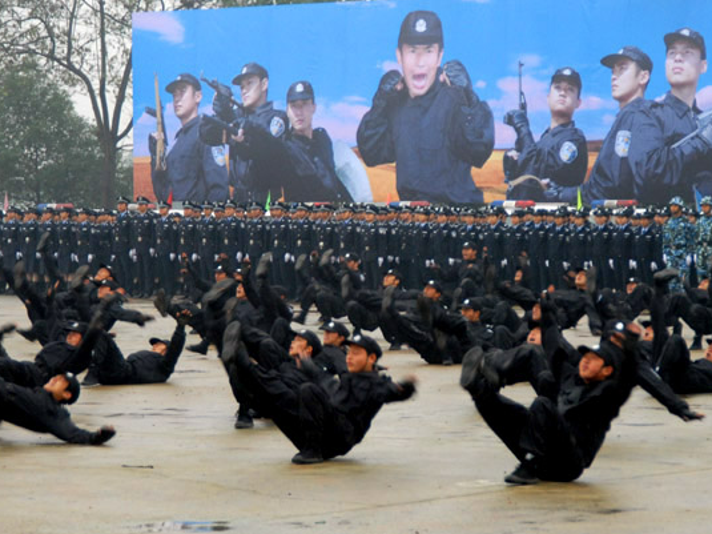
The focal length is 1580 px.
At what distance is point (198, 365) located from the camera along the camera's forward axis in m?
18.9

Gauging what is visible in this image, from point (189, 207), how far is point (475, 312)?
1523 centimetres

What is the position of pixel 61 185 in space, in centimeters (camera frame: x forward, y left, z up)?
(5228, 970, 268)

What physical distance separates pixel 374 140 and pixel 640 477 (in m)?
27.1

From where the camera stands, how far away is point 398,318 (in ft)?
60.3

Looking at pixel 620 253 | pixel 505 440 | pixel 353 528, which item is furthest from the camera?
pixel 620 253

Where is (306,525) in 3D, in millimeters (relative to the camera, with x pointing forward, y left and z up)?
(8624, 269, -1411)

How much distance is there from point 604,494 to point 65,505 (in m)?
3.25

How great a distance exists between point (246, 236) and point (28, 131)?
22.6 m

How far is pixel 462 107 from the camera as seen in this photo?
118 feet

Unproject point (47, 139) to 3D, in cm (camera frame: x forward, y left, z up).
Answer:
(5199, 1013, 419)

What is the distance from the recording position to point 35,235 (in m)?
33.5

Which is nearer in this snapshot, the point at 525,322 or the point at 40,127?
the point at 525,322

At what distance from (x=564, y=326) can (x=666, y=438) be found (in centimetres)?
384

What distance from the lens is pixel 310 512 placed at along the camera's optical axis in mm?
9077

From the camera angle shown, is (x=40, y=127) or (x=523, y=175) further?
(x=40, y=127)

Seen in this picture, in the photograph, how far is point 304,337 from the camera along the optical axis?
40.9 feet

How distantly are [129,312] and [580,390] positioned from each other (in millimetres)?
7949

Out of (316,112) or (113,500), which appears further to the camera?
(316,112)

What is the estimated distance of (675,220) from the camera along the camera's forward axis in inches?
1072

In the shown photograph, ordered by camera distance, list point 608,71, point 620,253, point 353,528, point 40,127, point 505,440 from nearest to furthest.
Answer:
point 353,528 → point 505,440 → point 620,253 → point 608,71 → point 40,127

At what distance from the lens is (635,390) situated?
1630 cm

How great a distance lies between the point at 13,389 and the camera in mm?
11705
